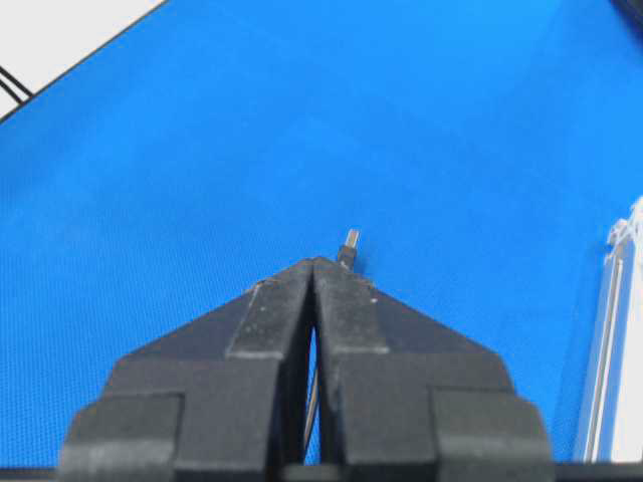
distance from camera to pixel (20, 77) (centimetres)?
32.6
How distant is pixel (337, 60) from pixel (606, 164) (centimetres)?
16.1
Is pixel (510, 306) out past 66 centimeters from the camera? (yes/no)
no
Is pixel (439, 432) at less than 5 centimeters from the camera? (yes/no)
no
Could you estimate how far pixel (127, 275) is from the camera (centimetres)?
25.7
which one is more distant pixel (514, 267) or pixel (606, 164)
pixel (606, 164)
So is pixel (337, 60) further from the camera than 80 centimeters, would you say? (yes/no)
no
